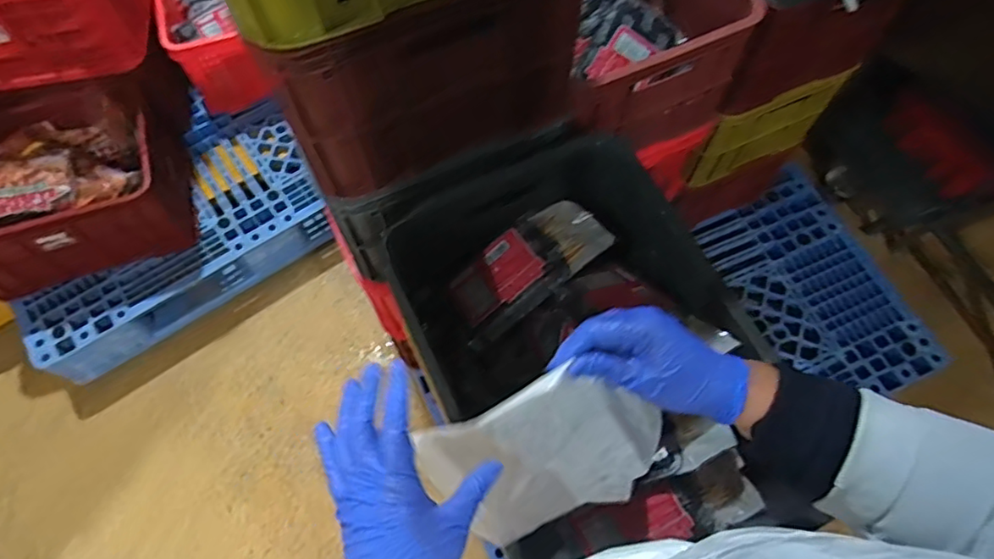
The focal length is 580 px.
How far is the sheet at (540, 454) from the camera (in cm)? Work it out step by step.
Edge pixels: (439, 498), (651, 403)
Physical size ≈ 20.1 cm
Apparent size = sqrt((651 - 439)^2 + (498 - 403)^2) = 232 px
Distance = focal length * physical size / apparent size = 580 * 20.1 / 232 = 50.2 cm
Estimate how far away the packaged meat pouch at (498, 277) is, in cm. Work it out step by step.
Edge pixels: (458, 308), (532, 248)
Physical size ≈ 13.1 cm
Apparent size = sqrt((532 - 458)^2 + (308 - 248)^2) = 95 px
Distance = focal length * physical size / apparent size = 580 * 13.1 / 95 = 80.0 cm
